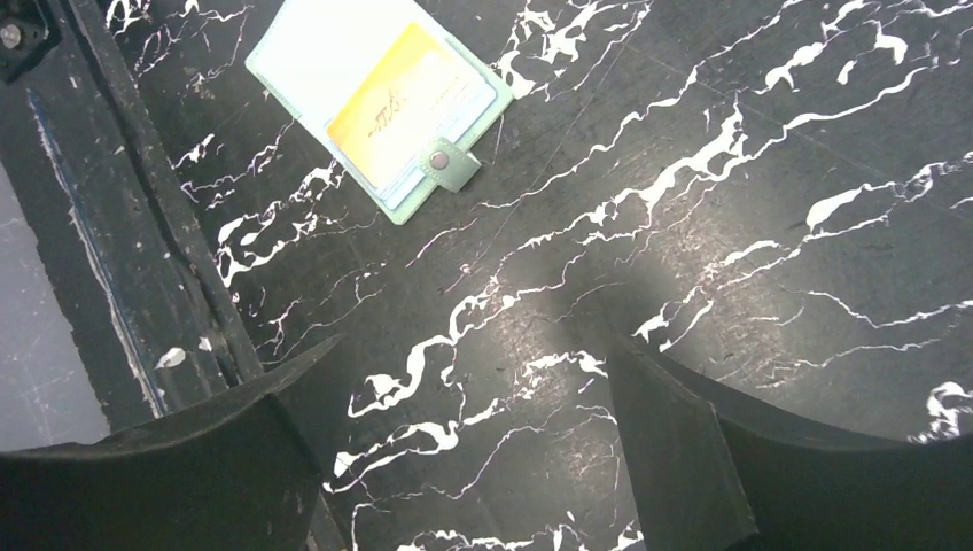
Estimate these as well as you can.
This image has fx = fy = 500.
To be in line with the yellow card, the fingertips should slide 0.047 m left.
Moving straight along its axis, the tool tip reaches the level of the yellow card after 0.185 m.
